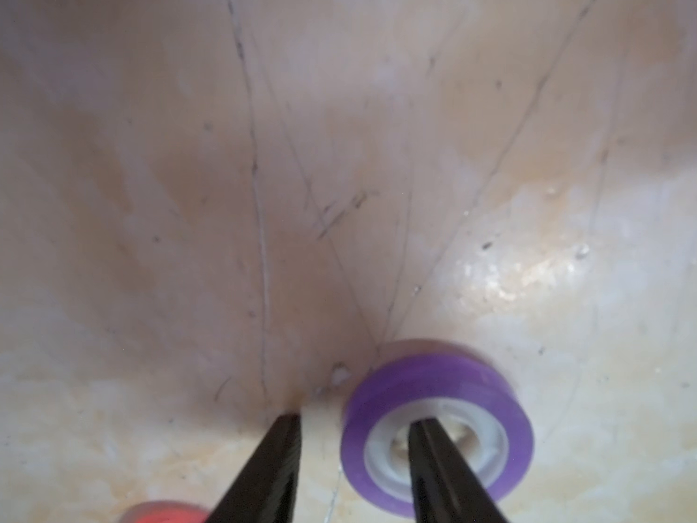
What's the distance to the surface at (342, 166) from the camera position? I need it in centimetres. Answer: ~6.6 cm.
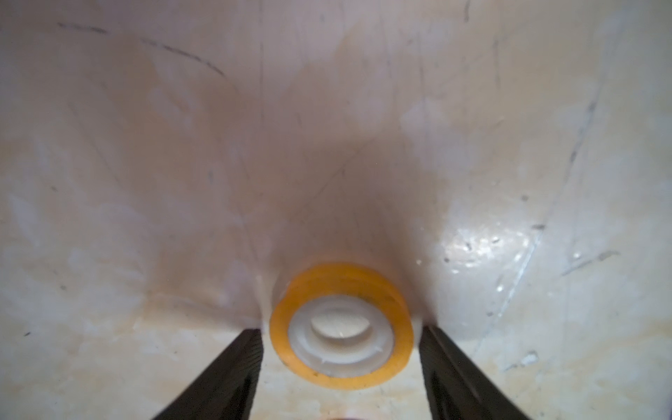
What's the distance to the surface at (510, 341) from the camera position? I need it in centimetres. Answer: ~9.2 cm.
